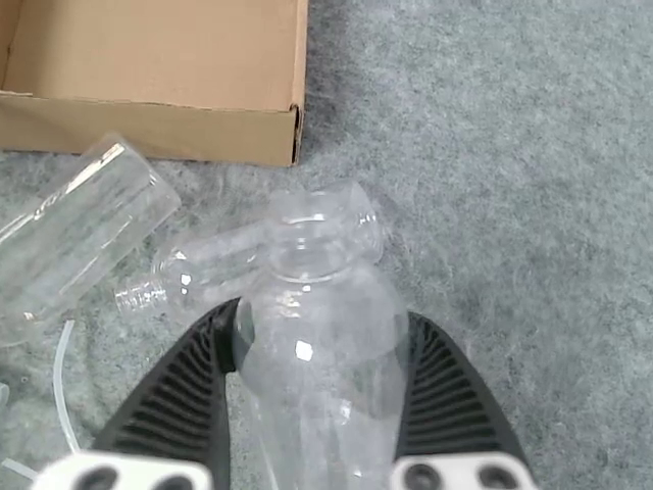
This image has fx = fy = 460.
(1) Need the closer of the point at 245,33 and the point at 21,261 to the camera.
(A) the point at 245,33 (B) the point at 21,261
Solution: (B) the point at 21,261
(2) Tell me how far into the scene the cardboard box @ 153,128 sits, measured from the camera.
(A) 39.4 centimetres (B) 20.6 centimetres (C) 75.1 centimetres (D) 143.2 centimetres
Solution: (B) 20.6 centimetres
(3) Please report the distance between the lens and the point at 15,400.
(A) 33.4 centimetres (B) 19.2 centimetres
Solution: (B) 19.2 centimetres
(4) Is the point at 545,432 at a shallower depth than the point at 631,157?
(A) Yes (B) No
Solution: (A) Yes
(5) How far away does the point at 518,397 sit from the point where this was shot?
(A) 22.3 centimetres (B) 32.1 centimetres
Solution: (A) 22.3 centimetres
(6) How far does the camera sit from the point at 121,175?
(A) 10.8 centimetres (B) 5.8 centimetres (C) 20.1 centimetres (D) 37.3 centimetres
Solution: (C) 20.1 centimetres
(7) Q: distance between the cardboard box @ 153,128 and the point at 121,175?
(A) 2.5 centimetres (B) 5.5 centimetres (C) 1.2 centimetres
Solution: (A) 2.5 centimetres
